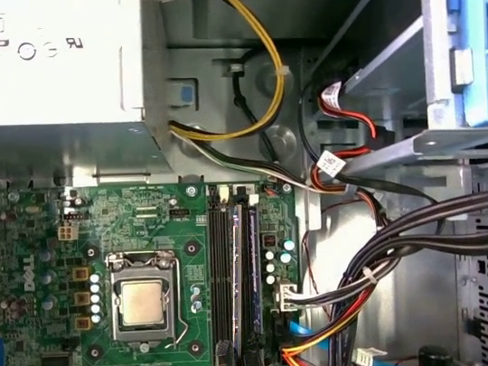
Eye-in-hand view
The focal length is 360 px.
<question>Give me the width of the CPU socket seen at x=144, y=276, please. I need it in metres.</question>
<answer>0.049</answer>
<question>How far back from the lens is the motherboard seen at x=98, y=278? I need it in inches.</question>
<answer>10.2</answer>
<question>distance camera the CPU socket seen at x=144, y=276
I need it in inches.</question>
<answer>10.4</answer>
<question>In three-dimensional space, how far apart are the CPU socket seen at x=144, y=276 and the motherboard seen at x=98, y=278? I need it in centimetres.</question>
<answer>3.3</answer>
